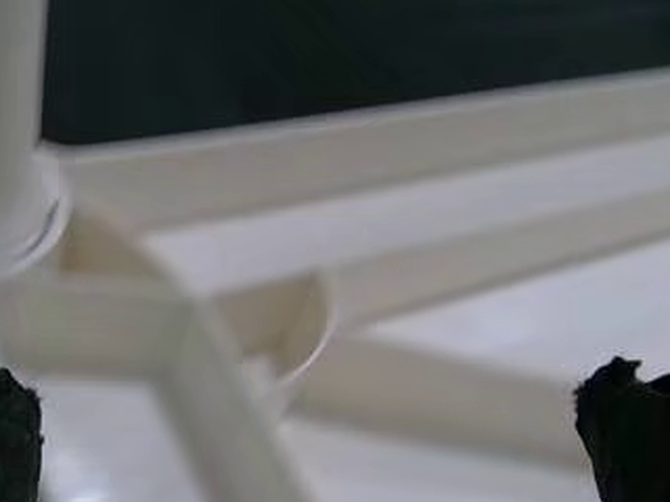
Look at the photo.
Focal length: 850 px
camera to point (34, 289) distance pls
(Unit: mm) 202
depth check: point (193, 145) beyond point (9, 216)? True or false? true
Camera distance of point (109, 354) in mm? 215
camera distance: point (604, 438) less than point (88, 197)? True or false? true
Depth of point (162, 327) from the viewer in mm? 215
